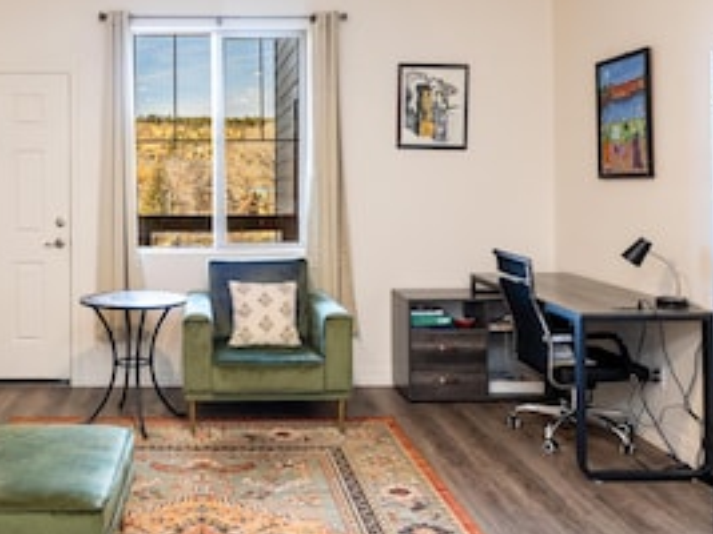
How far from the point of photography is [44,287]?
4903 mm

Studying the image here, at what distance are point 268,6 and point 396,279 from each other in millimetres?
2019

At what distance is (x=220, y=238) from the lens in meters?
5.21

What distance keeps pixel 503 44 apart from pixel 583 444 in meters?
2.71

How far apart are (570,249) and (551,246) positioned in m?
0.23

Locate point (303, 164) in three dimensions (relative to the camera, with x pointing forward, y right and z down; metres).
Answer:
(5.22, -0.38, -0.70)

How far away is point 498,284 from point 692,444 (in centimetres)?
123

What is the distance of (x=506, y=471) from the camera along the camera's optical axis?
3.99 metres

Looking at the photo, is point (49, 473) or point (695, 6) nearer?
point (49, 473)

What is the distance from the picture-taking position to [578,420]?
3998mm

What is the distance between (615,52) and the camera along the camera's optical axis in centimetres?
470

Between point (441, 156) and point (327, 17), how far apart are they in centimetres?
122

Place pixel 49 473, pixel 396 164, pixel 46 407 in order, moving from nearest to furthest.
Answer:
1. pixel 49 473
2. pixel 46 407
3. pixel 396 164

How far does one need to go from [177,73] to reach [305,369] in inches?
86.8

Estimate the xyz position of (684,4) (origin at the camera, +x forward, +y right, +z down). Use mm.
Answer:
(4042, 1552, -1303)

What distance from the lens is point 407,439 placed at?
434 cm

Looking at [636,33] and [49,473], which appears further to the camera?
[636,33]

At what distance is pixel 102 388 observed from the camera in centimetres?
499

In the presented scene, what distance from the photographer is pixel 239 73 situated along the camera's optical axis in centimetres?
512

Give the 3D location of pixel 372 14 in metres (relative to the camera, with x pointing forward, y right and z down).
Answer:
(5.18, 0.09, -1.71)

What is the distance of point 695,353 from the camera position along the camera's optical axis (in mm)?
4205

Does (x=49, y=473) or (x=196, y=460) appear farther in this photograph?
(x=196, y=460)

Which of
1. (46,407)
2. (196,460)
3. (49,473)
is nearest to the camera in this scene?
(49,473)
